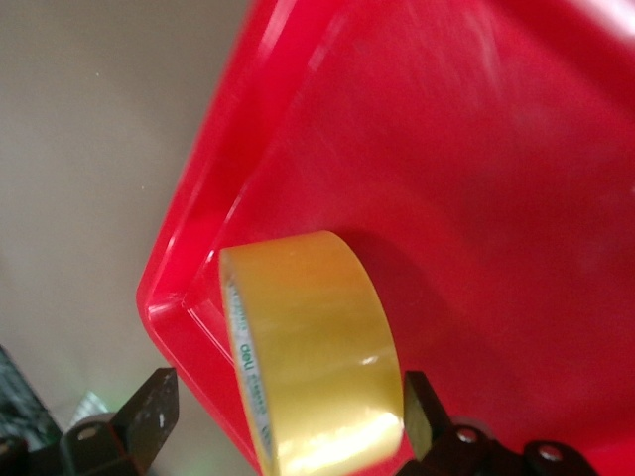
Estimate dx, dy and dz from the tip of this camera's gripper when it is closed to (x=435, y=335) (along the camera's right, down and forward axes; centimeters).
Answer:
(7.0, -1.0, 3.4)

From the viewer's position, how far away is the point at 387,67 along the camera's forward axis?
0.540ft

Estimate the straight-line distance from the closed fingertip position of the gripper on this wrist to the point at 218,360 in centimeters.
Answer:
16.3

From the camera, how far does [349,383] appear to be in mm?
141

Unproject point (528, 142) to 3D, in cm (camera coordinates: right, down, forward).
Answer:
(7.9, -3.7, 14.5)

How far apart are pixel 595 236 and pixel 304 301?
114 millimetres

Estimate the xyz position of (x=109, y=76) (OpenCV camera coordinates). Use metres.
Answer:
(-0.149, -0.116, 0.270)

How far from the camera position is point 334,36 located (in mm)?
172

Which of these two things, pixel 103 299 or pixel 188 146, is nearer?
pixel 188 146

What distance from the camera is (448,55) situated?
0.150m

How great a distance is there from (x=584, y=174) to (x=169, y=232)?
0.222 m

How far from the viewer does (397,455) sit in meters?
0.236

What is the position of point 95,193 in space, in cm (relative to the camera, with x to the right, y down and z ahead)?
(-19.7, -4.0, 33.6)

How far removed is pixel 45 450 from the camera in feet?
0.350

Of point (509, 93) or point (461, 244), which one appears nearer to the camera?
point (509, 93)

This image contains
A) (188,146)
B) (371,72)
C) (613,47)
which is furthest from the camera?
(188,146)

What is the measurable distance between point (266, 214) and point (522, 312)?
14.6 cm

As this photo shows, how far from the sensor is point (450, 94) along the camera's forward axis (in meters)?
0.154

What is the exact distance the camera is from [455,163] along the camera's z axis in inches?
6.41

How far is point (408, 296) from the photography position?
0.198m

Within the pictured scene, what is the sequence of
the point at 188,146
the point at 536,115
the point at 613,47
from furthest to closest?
the point at 188,146 → the point at 536,115 → the point at 613,47

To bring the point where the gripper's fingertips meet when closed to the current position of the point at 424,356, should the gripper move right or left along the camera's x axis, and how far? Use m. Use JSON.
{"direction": "right", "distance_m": 0.067}

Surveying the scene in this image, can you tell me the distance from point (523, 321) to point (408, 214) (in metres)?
0.070

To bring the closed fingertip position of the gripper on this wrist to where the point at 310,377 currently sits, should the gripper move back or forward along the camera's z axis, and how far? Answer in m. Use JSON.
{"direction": "back", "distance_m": 0.025}

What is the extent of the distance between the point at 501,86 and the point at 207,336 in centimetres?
26.9

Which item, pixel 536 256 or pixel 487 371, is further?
pixel 487 371

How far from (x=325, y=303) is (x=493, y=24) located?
0.396ft
